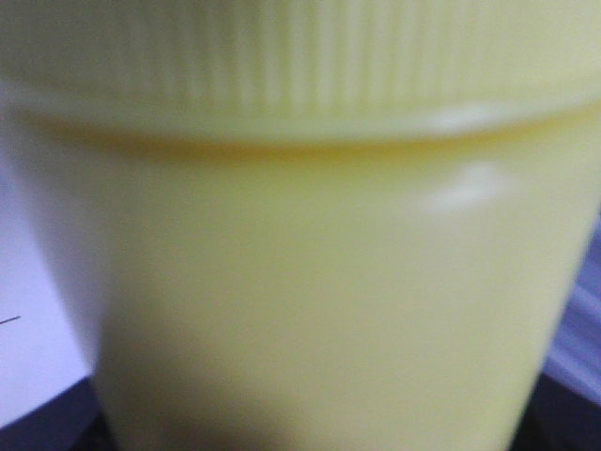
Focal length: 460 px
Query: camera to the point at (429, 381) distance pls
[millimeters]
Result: 79 mm, roughly.
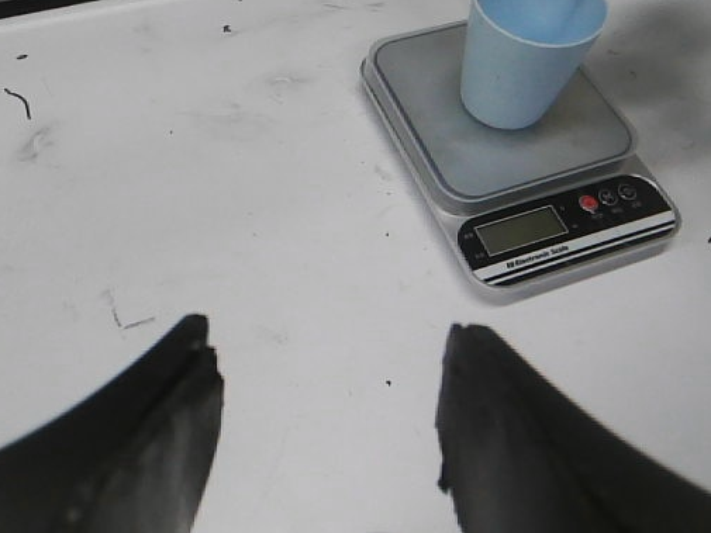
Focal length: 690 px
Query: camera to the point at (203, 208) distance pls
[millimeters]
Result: 434 mm, roughly.
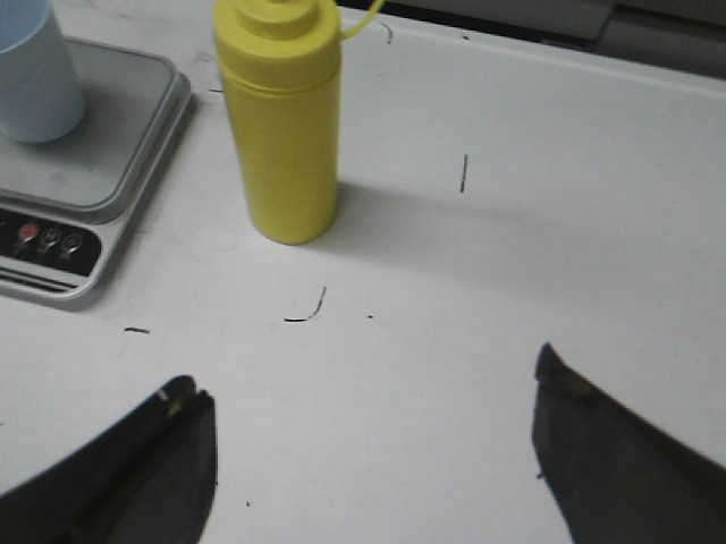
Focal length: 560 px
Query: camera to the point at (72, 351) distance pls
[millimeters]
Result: 345 mm, roughly.
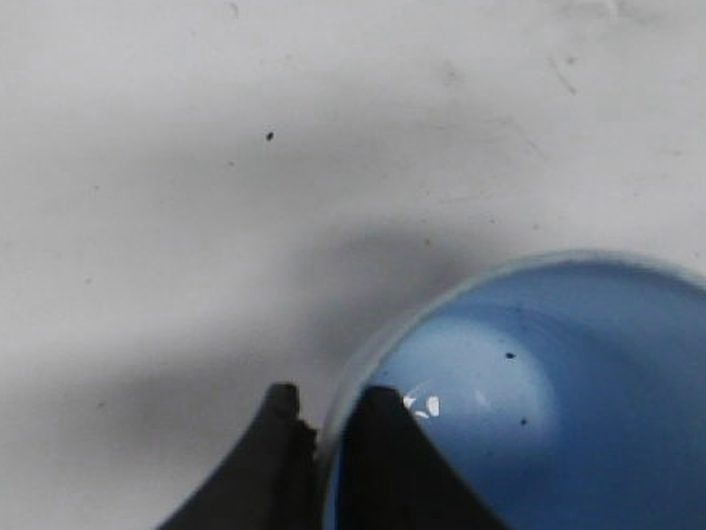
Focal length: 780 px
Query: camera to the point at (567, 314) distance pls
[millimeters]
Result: 173 mm, roughly.
